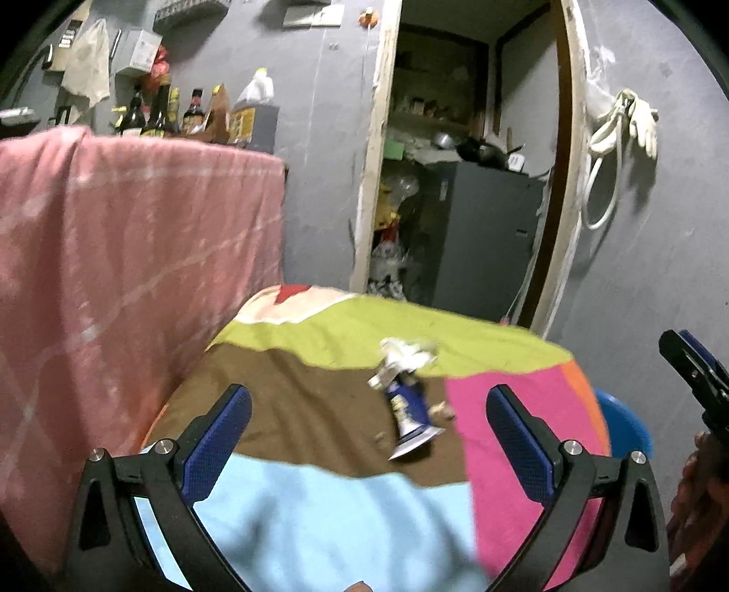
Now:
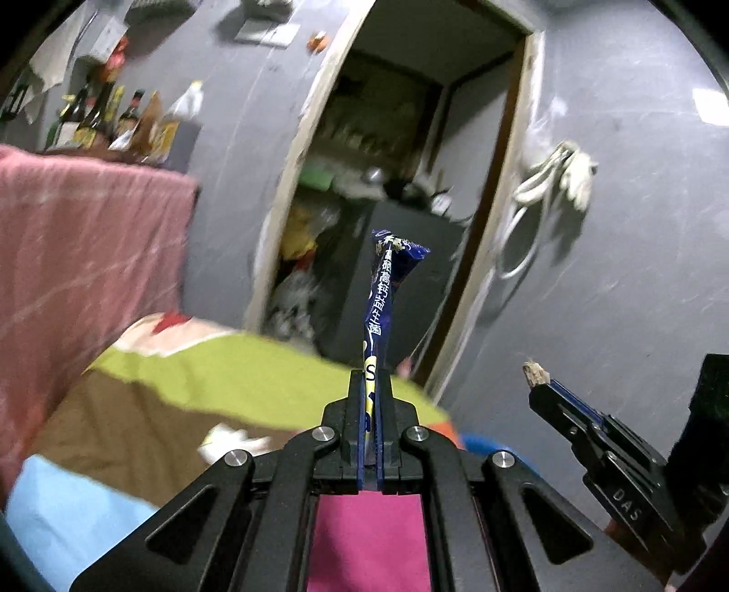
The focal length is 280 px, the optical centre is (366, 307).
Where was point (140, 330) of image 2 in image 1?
[259, 303]
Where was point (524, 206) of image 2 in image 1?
[600, 156]
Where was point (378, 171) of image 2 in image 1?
[447, 136]
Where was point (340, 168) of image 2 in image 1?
[409, 137]
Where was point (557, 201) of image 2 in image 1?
[628, 150]
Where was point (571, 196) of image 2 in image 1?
[641, 143]
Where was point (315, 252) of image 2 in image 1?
[399, 222]
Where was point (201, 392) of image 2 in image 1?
[343, 351]
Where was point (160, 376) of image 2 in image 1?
[296, 341]
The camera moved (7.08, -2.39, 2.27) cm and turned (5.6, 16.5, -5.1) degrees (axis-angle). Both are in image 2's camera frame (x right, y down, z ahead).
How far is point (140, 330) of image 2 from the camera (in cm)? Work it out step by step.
Same point in image 1: (259, 303)
Lens distortion: too large to triangulate
Estimated depth ~ 31.9 cm
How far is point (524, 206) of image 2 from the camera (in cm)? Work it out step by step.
Same point in image 1: (600, 156)
Lens distortion: too large to triangulate
Estimated depth ~ 74.7 cm
